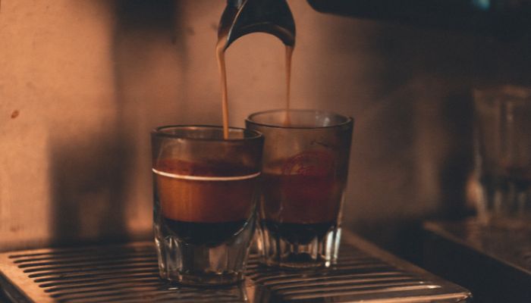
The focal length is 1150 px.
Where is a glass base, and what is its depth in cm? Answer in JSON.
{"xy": [202, 258], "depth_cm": 52.6}
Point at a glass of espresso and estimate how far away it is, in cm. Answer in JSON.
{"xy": [204, 201], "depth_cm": 51.4}
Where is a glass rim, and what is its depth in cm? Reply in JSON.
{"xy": [205, 126], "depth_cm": 55.3}
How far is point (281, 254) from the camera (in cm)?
56.4
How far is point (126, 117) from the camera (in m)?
0.595
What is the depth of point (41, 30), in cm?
57.0
